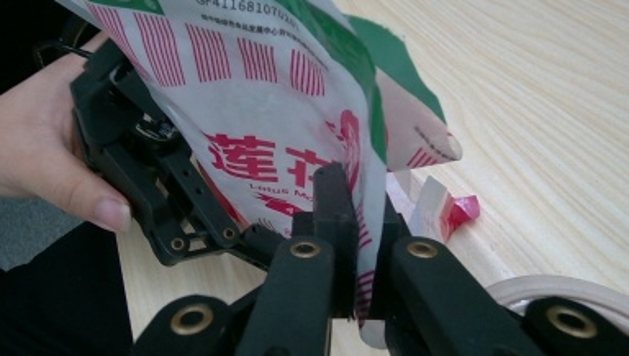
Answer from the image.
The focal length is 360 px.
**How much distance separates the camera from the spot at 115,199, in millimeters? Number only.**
154

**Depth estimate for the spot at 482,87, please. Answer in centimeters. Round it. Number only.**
27

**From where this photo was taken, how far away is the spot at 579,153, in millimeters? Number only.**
230

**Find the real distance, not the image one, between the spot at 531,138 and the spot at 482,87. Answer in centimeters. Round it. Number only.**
5

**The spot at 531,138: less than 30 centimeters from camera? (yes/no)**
Yes.

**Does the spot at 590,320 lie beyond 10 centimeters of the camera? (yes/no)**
No.

